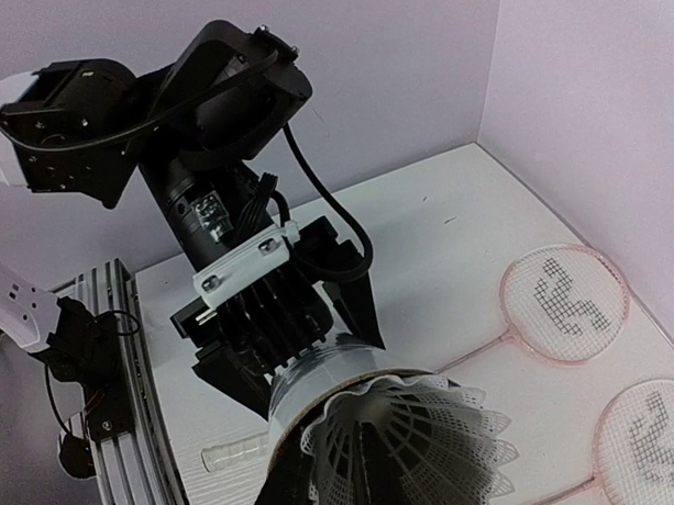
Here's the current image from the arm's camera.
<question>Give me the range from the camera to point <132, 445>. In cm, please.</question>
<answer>39.3 centimeters</answer>
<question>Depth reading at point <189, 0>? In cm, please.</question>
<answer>34.6 centimeters</answer>
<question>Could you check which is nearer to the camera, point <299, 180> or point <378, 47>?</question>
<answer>point <378, 47></answer>
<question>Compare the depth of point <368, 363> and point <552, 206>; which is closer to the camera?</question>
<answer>point <368, 363></answer>
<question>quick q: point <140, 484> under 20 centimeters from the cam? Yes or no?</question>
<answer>no</answer>
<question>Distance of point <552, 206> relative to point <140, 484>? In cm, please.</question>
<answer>79.4 centimeters</answer>
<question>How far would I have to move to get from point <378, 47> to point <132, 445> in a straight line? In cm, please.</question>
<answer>65.1 centimeters</answer>
